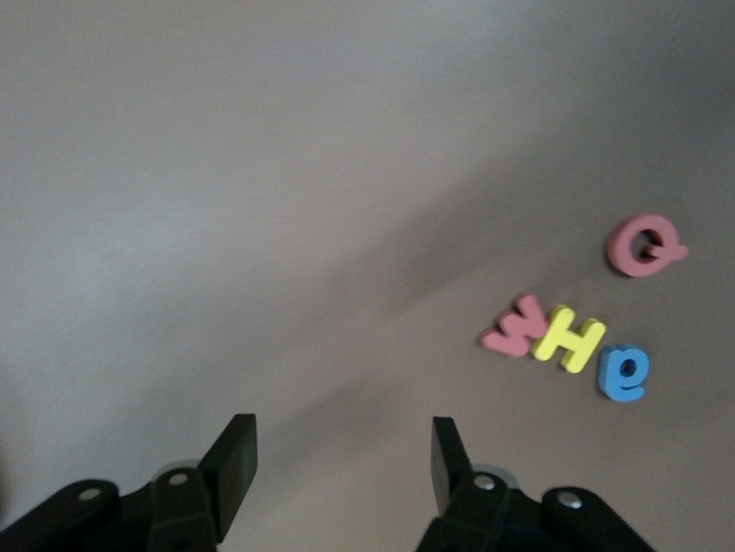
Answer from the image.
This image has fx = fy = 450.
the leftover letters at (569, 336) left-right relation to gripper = right
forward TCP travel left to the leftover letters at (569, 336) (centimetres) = 8.1
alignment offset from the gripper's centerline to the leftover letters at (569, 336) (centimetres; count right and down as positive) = [11.8, -2.5]
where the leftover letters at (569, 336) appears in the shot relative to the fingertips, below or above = above
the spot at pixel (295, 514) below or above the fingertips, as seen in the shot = below
